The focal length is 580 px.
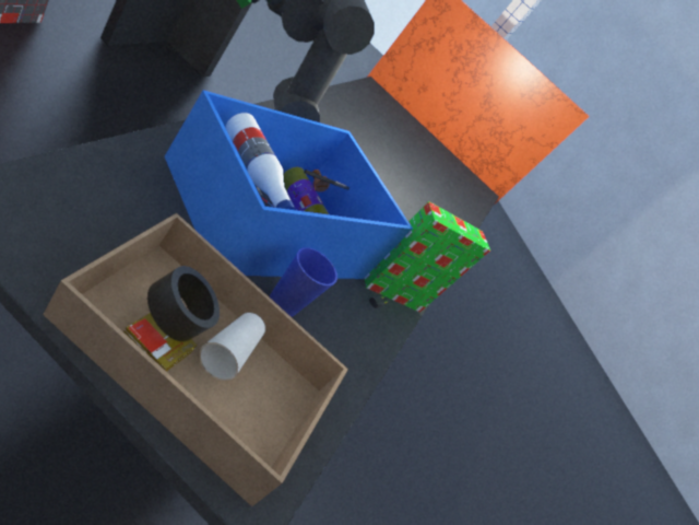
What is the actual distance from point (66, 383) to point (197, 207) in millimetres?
764

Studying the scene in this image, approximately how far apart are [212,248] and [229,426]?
0.28 meters

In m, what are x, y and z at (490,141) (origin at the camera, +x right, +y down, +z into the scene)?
(0.529, -0.455, 2.241)

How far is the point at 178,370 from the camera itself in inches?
32.68

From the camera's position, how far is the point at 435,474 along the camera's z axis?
2.17 m

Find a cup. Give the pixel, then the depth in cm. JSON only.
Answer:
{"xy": [236, 342], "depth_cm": 84.7}

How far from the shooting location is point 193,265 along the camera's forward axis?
0.96 meters

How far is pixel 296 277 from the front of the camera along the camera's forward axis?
1.00 m

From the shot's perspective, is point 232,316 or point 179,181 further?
point 179,181

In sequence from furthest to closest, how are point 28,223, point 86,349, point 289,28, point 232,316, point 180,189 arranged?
1. point 289,28
2. point 180,189
3. point 232,316
4. point 28,223
5. point 86,349

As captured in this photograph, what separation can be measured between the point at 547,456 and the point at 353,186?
1957mm

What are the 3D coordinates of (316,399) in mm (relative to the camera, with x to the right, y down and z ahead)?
(-55, 222, 942)

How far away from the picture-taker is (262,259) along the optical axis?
41.26 inches

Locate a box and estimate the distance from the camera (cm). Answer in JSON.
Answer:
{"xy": [428, 258], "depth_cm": 124.8}

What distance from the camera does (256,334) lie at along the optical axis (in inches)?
35.34

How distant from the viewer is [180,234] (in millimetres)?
945

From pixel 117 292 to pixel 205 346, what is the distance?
15.7 centimetres

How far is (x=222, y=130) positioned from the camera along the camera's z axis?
101.2 cm

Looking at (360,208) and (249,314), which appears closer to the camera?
(249,314)
